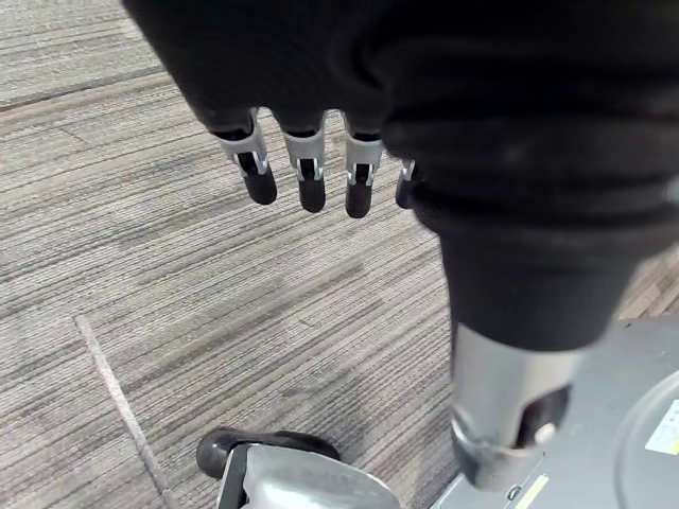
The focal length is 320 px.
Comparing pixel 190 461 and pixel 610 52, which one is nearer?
pixel 610 52

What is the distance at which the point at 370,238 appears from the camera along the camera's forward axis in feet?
1.844

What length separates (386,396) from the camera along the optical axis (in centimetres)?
50.5

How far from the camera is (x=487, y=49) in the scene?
45 mm

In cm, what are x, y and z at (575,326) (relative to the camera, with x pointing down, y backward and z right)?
(1.4, -7.1, 5.0)

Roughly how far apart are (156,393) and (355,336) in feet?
0.927

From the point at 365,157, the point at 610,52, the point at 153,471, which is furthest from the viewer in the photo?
the point at 153,471

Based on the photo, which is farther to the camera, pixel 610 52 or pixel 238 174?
pixel 238 174

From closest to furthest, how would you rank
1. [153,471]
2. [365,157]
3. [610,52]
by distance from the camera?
[610,52], [365,157], [153,471]

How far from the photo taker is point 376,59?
5.2 centimetres

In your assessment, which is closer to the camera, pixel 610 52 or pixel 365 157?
pixel 610 52

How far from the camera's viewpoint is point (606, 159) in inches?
1.97

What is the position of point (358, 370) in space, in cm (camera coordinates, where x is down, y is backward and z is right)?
(16.8, -50.0, 1.6)

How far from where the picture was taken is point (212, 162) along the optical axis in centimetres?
51.1

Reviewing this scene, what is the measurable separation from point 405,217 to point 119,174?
458 mm

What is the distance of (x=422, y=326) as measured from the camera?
55.2 centimetres

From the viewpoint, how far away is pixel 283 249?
0.511 metres

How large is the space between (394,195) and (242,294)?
0.321 meters

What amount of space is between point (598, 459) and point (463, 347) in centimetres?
44.4

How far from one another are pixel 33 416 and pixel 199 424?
18.5 cm

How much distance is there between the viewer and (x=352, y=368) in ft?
1.637

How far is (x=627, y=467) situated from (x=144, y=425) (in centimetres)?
56.9

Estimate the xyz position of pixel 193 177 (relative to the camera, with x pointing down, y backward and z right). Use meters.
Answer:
(-0.131, -0.497, -0.238)
